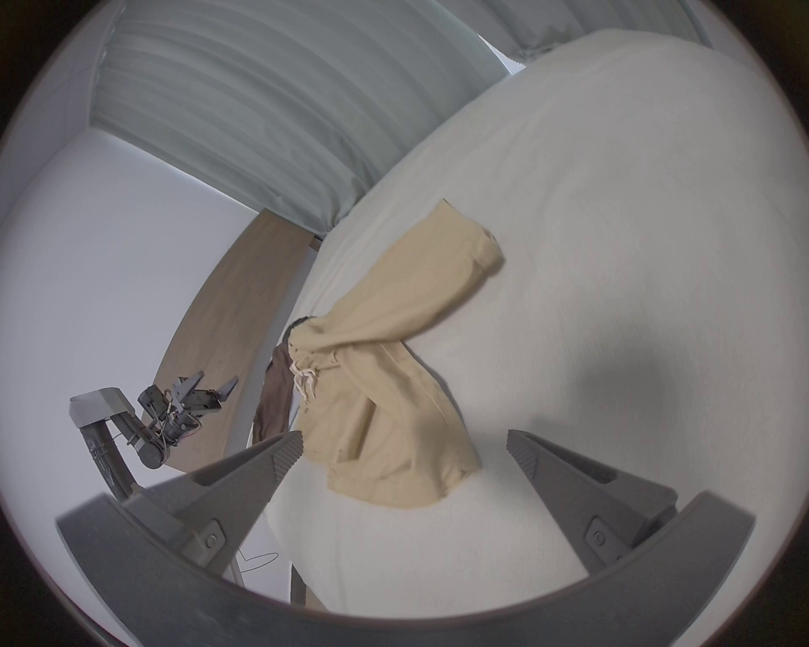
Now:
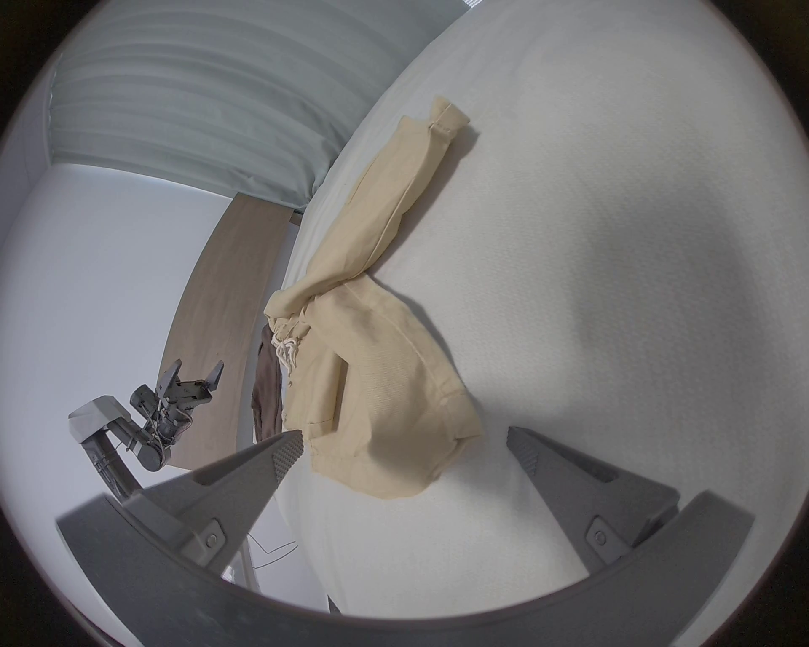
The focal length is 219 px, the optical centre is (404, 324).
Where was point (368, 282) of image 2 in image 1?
[403, 350]
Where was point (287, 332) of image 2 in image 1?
[308, 362]
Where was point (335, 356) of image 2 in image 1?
[368, 401]
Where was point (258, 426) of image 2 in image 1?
[258, 439]
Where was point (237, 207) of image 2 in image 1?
[262, 223]
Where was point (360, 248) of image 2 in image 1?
[402, 325]
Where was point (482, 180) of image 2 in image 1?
[500, 305]
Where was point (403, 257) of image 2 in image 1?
[435, 340]
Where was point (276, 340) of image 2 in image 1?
[295, 368]
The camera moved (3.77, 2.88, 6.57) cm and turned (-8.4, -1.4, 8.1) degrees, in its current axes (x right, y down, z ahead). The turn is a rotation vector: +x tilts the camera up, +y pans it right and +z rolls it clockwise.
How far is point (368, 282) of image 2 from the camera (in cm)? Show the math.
Match in image 1: (403, 350)
Lens distortion: small
Corrected for the turn = (403, 350) rotated by (8.4, 1.4, -8.1) degrees = (410, 317)
Shift in x = 410 − 368 = 42 px
Pixels from centre = 410 − 404 = 6 px
Depth = (focal length × move right − pixels from centre × move ahead) / shift = (219 × 3.77 − 6 × 6.57) / 42 = (825.63 − 39.42) / 42 = 786.21 / 42 = 18.7 cm
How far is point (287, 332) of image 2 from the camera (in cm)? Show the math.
Match in image 1: (308, 362)
Lens distortion: too large to triangulate
Depth ≈ 38.6 cm
